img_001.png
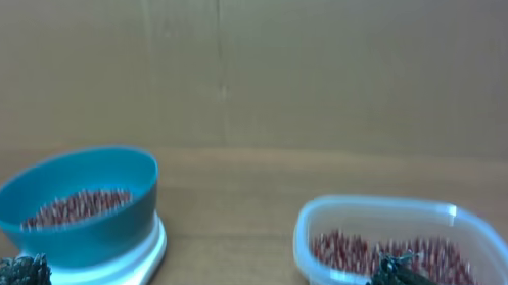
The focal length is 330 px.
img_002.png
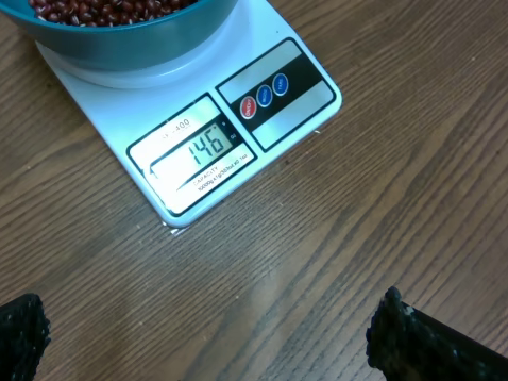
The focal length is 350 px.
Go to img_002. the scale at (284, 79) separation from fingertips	18.8 centimeters.
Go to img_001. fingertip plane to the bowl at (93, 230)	15.8 centimeters.
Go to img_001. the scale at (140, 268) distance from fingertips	26.5 centimeters.
